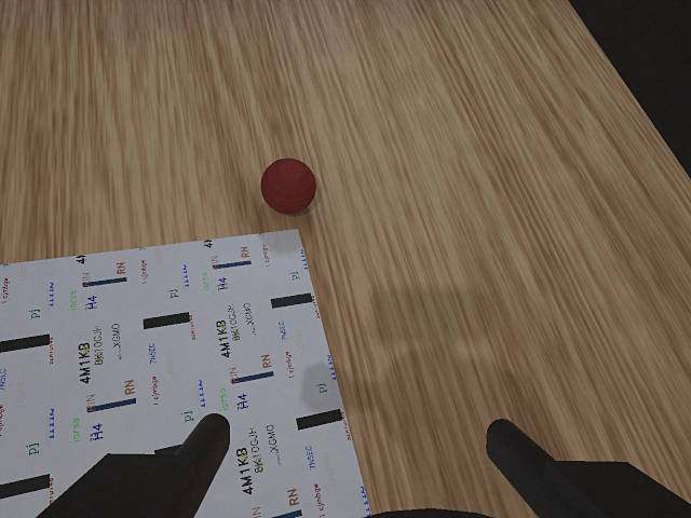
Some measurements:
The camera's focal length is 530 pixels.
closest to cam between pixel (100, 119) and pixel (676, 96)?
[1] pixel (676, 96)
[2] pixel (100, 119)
[2] pixel (100, 119)
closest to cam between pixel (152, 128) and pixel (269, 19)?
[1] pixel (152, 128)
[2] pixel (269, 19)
[1] pixel (152, 128)
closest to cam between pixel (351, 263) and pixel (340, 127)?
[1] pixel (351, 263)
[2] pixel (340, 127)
[1] pixel (351, 263)
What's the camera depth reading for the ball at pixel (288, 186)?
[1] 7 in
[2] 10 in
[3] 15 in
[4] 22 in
[3] 15 in
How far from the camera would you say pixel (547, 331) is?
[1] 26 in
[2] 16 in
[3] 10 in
[2] 16 in
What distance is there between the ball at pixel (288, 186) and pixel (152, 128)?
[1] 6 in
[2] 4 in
[1] 6 in
